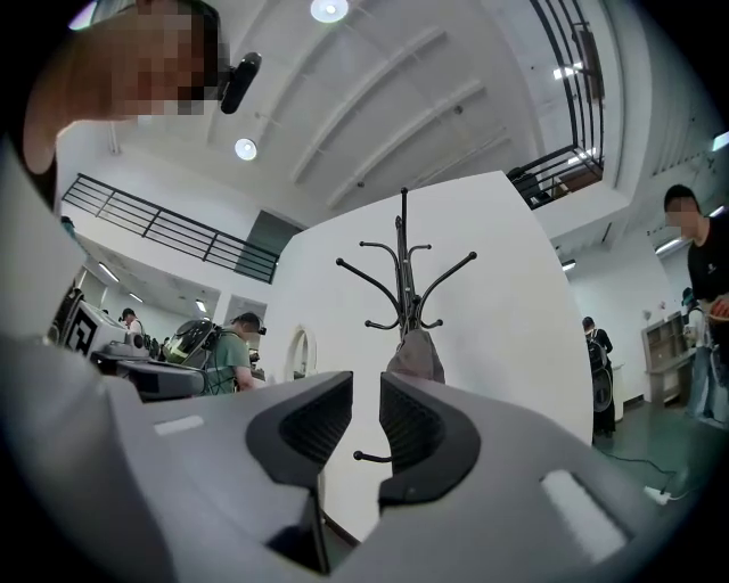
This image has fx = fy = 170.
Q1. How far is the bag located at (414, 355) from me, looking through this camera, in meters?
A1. 0.27

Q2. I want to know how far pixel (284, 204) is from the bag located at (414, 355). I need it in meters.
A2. 5.83

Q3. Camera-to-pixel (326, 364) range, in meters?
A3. 1.11

